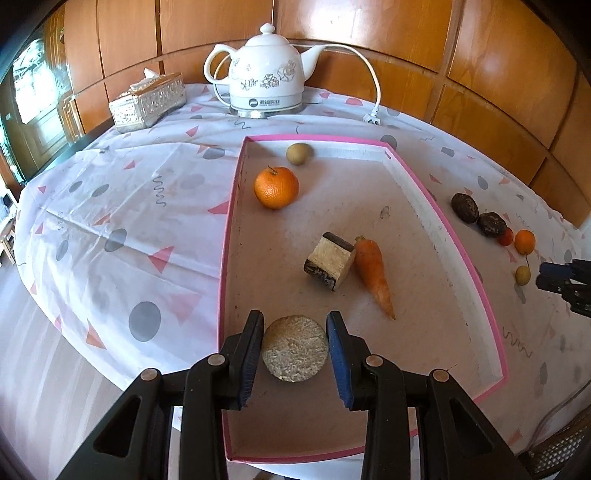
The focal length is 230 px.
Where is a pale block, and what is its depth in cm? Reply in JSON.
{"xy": [329, 264], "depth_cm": 14.1}
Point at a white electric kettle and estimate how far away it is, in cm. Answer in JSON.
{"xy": [266, 74], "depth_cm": 29.6}
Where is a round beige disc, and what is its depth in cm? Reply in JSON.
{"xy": [294, 349], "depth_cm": 10.9}
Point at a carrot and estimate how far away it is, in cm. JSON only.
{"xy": [373, 273], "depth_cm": 15.4}
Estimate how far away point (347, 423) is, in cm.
10.7
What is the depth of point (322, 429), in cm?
10.5
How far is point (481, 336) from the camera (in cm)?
12.5
